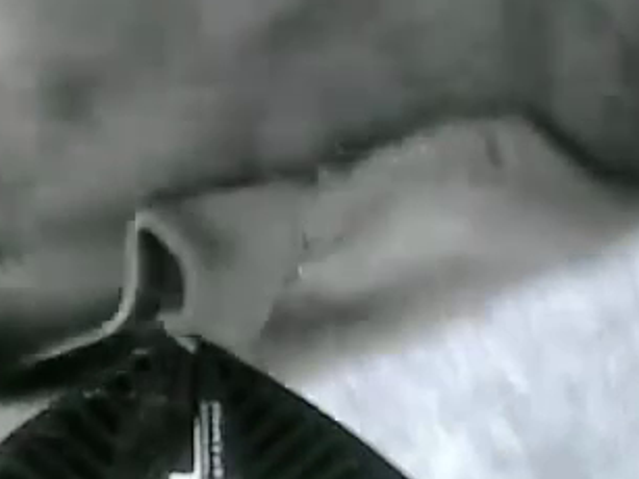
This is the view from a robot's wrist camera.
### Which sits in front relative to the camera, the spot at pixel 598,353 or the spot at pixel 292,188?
The spot at pixel 292,188.

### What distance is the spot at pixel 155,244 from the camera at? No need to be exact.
136 mm.

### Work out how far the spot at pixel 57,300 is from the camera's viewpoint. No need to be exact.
143 mm.

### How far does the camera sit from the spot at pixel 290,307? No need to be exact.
150 mm.

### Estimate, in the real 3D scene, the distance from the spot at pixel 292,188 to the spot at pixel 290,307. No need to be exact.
21 mm.

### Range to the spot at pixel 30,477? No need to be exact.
101 mm.

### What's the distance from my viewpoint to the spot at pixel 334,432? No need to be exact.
114 mm.

